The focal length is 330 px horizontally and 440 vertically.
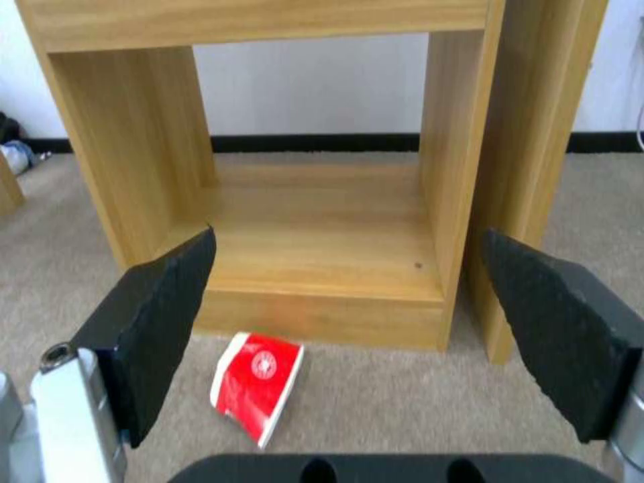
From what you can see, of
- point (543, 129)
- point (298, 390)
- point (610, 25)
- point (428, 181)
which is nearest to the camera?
point (543, 129)

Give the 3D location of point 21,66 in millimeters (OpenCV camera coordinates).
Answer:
(-1069, -467, 1154)

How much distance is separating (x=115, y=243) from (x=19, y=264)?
0.509 metres

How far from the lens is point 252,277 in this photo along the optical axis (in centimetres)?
60.9

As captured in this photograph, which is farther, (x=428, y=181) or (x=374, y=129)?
(x=374, y=129)

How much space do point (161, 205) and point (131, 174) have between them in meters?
0.095

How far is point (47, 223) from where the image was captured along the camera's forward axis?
961 mm

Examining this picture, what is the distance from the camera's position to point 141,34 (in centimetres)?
40.4

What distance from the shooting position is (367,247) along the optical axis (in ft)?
2.123

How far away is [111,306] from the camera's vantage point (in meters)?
0.081

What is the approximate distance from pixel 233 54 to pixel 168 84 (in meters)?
0.428

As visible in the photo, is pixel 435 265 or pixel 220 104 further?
pixel 220 104

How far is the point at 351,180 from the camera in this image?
0.823 meters

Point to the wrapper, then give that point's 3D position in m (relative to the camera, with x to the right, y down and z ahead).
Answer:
(257, 382), at (-0.100, 0.165, 0.507)

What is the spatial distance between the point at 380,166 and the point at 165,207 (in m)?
0.522

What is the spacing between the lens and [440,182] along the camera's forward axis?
0.576m

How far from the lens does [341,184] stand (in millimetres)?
811

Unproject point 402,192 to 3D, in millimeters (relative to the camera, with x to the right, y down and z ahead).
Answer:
(191, -87, 771)
